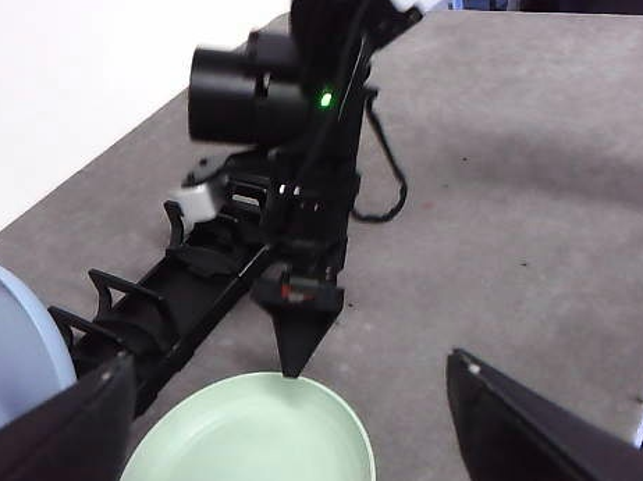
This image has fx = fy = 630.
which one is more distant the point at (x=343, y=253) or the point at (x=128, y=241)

The point at (x=128, y=241)

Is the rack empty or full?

The visible slots of the rack look empty.

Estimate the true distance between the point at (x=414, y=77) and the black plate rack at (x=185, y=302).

48.3 centimetres

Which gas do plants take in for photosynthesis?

Carbon dioxide

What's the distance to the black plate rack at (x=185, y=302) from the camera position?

63.8 centimetres

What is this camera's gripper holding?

Nothing can be seen held between the blurry fingers at the bottom of the view.

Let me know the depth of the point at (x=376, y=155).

78.4 centimetres

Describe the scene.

A black robot arm with a small green light reaches down over a grey surface, its tip at the edge of a pale green plate. A black rack stands beside it, with part of a light blue rounded object at the left edge. Dark, blurry gripper fingers show at the bottom of the view.

